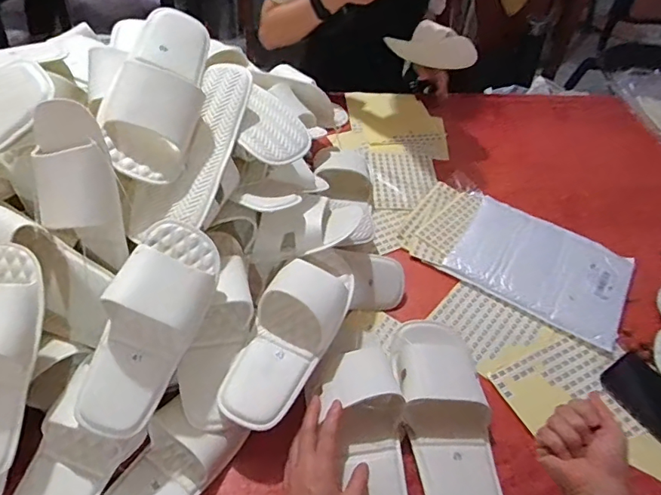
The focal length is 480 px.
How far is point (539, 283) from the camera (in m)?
0.803
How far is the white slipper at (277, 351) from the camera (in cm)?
60.2
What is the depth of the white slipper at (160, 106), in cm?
61.0
